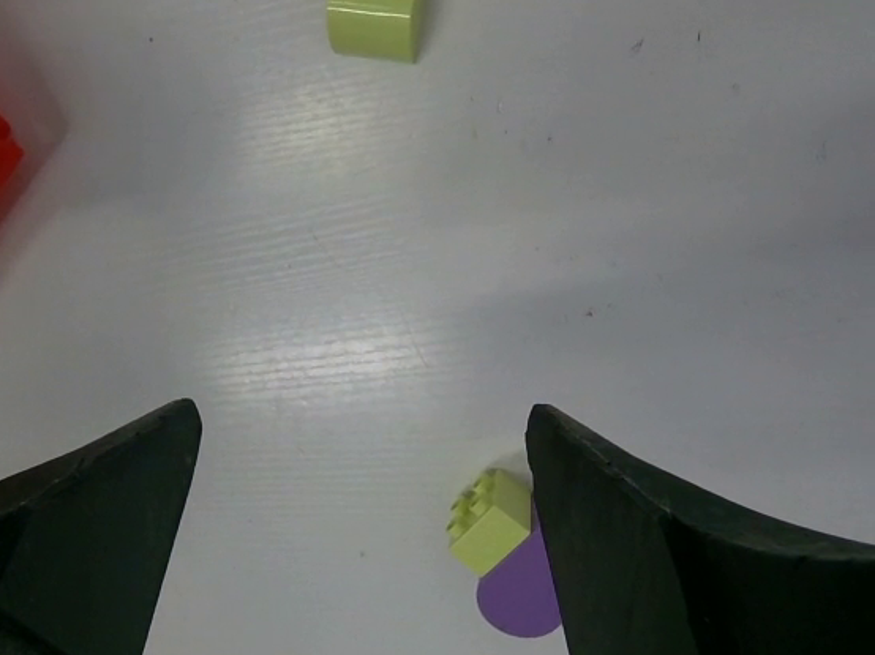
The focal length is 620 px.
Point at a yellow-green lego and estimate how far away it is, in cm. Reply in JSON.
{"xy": [375, 0], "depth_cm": 21.3}
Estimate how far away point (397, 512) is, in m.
0.299
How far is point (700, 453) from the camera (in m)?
0.258
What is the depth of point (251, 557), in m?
0.327
